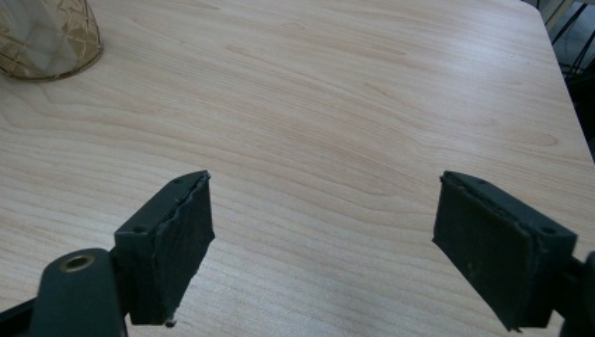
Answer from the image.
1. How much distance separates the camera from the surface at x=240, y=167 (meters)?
0.176 m
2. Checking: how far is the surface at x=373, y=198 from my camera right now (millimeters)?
170 mm
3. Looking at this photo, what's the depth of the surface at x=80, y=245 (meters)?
0.141 m
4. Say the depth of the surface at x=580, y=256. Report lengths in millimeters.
159 mm
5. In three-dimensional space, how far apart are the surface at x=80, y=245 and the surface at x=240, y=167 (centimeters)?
8.5 cm
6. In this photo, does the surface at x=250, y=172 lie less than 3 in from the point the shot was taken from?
nope
